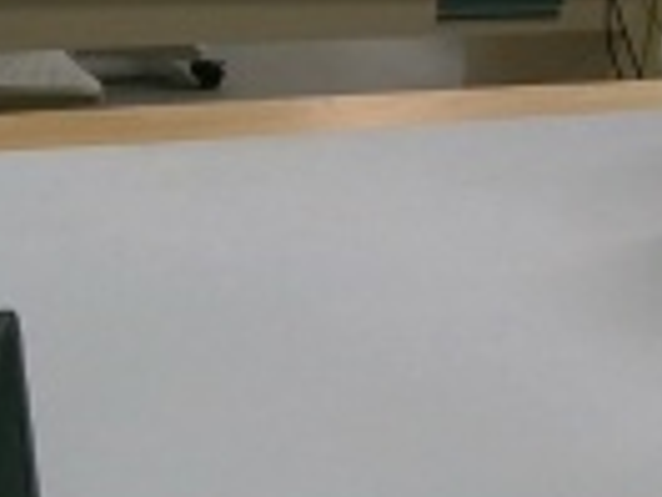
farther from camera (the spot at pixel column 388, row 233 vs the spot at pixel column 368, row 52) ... the spot at pixel column 368, row 52
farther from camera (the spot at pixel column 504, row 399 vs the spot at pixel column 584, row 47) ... the spot at pixel column 584, row 47
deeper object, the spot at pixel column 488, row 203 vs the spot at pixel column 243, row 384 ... the spot at pixel column 488, row 203
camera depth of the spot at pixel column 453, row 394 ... 0.298 meters
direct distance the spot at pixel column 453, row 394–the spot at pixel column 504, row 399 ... 0.014 meters
